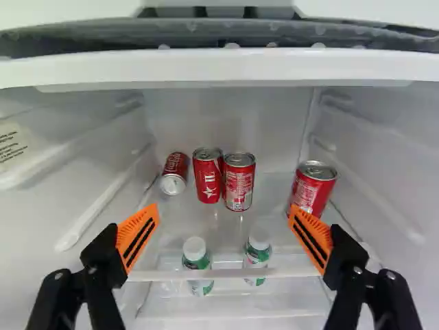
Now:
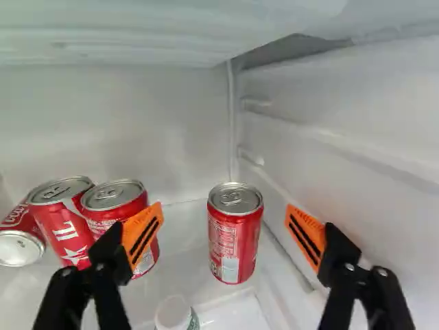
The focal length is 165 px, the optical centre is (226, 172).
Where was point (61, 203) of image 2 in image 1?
[212, 160]
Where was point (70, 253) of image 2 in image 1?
[208, 190]
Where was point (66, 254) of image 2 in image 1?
[205, 190]
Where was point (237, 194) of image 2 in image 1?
[318, 168]
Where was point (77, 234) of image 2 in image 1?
[214, 179]
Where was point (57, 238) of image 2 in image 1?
[205, 180]
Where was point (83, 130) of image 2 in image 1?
[204, 116]
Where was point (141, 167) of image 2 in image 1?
[234, 143]
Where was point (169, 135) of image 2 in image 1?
[257, 121]
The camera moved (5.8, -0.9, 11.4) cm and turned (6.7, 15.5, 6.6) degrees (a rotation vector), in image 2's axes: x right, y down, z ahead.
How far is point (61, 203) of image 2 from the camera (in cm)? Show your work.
In image 1: (212, 160)
Lens distortion: small
With the camera's turn undone = (212, 160) rotated by (-6.7, -15.5, -6.6) degrees = (165, 184)
Shift in x = 165 - 61 = 104 px
Pixels from centre = 165 - 226 = -61 px
Depth = (focal length · move right - pixels from centre · move ahead) / shift = (165 · 5.8 - (-61) · 11.4) / 104 = (957 - (-695.4)) / 104 = 1652.4 / 104 = 15.9 cm
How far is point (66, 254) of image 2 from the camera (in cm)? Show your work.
In image 1: (205, 190)
Lens distortion: too large to triangulate
Depth by eye ≈ 17.0 cm
